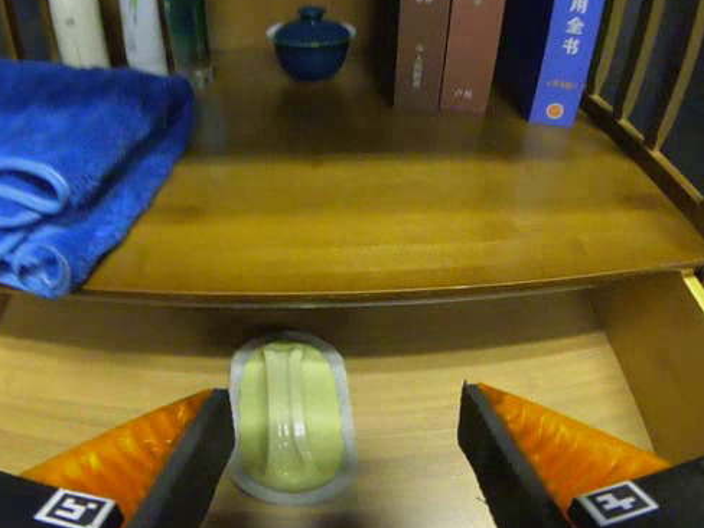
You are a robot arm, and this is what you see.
Of the pair the pale green packet at [290, 417] and point [577, 348], the one farther out is point [577, 348].
Of the pair the wooden table at [391, 222] and point [622, 80], the one farther out is point [622, 80].
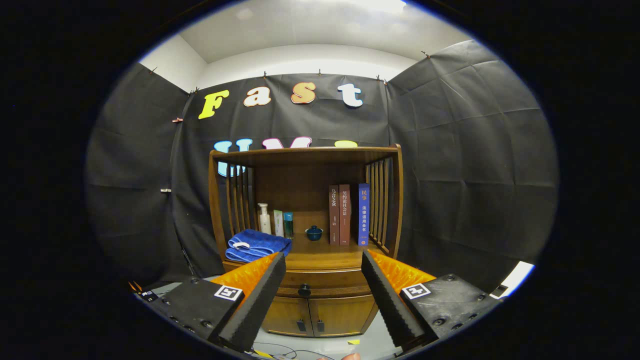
Of the pair the countertop at [325, 257] and the wooden cabinet at [305, 220], the one farther out is the wooden cabinet.
Of the pair point [388, 78] and point [192, 244], the one farther out is point [388, 78].
